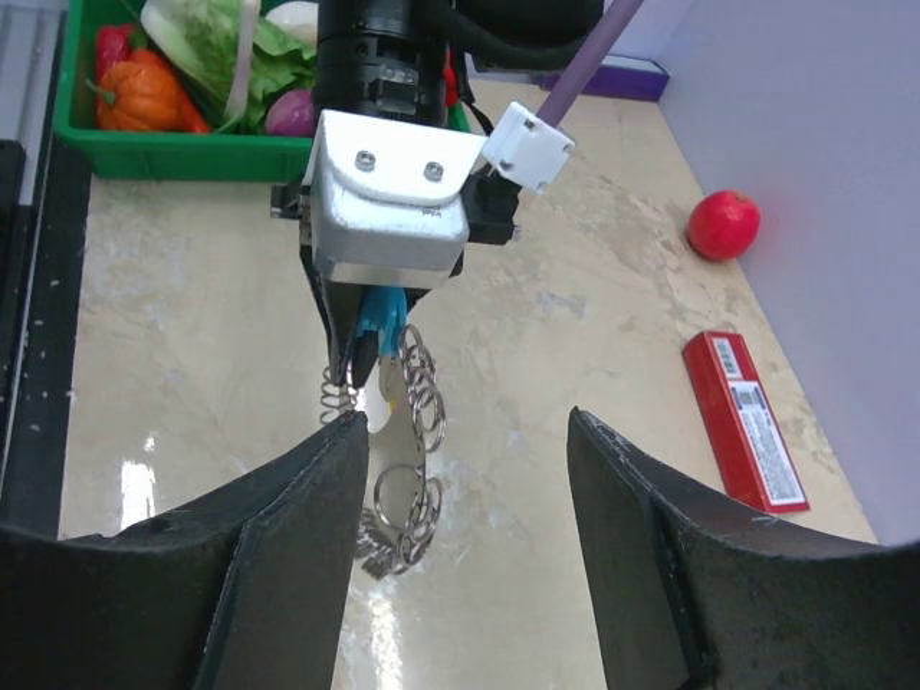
the blue segment forward offset from the fingertips along the gripper's pointing direction: 8 cm.
the blue segment left/right of gripper: Left.
